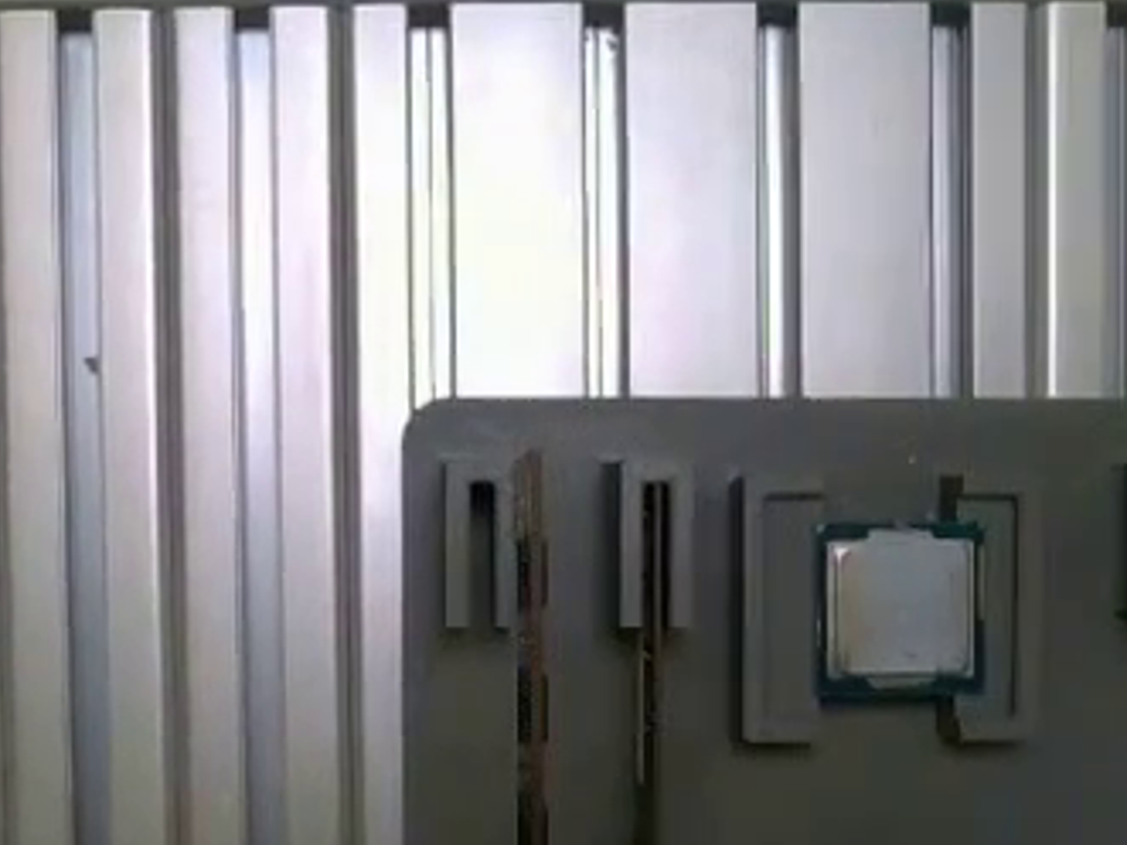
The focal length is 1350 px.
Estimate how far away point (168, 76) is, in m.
0.300
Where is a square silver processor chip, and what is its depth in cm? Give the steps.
Location: (900, 587)
Edges: (898, 526), (898, 693)
Apparent size = 693 - 526 = 167 px
True size ≈ 3.6 cm
Depth = focal length · true size / apparent size = 1350 · 3.6 / 167 = 29.1 cm
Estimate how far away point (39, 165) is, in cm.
30.0
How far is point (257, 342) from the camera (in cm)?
30.2
